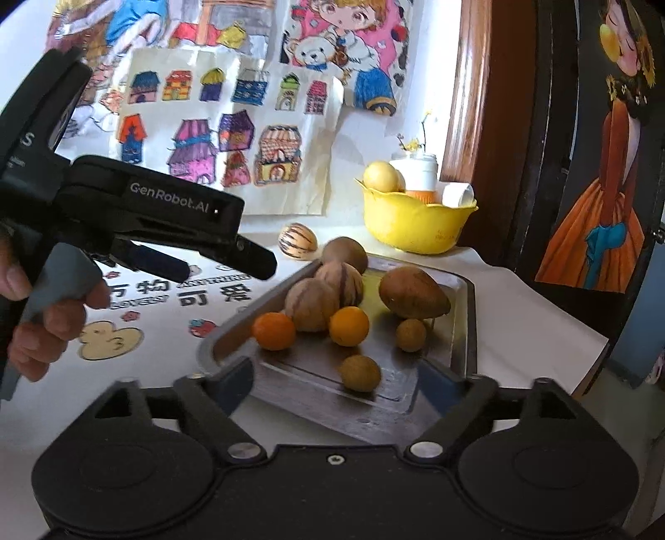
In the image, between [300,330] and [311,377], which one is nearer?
[311,377]

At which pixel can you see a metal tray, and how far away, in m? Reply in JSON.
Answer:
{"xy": [469, 316], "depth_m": 0.299}

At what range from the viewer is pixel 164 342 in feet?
0.75

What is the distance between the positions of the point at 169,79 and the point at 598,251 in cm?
114.1

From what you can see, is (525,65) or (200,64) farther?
(525,65)

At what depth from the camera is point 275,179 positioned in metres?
0.48

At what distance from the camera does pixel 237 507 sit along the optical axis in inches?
1.58

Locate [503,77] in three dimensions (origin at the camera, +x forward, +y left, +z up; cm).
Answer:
(45.1, -33.6, 42.1)

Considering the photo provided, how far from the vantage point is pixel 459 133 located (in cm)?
50.9

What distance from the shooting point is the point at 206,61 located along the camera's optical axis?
33.3cm

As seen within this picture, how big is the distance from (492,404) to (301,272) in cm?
30.1

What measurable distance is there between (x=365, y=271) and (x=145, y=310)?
271 mm

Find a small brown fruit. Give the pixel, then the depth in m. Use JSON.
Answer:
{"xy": [360, 373], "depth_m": 0.206}

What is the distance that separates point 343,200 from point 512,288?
0.34m

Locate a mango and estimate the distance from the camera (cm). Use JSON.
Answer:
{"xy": [414, 293], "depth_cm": 28.7}

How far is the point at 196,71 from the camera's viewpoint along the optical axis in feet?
1.09

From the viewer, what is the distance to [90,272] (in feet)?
0.38

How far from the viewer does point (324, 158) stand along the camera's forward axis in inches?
20.15

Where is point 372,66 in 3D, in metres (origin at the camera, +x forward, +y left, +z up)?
(0.467, -0.067, 0.407)

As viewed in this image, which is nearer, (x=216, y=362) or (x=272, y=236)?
(x=216, y=362)

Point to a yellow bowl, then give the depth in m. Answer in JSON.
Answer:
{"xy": [416, 224], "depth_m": 0.449}
